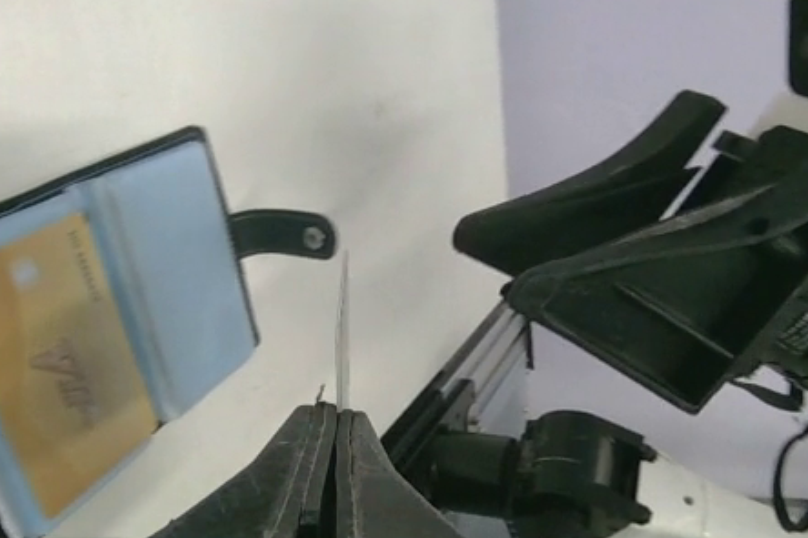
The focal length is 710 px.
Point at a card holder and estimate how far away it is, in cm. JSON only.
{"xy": [57, 322], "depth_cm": 22.5}
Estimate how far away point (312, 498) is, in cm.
9.2
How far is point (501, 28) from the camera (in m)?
0.679
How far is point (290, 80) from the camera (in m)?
0.357
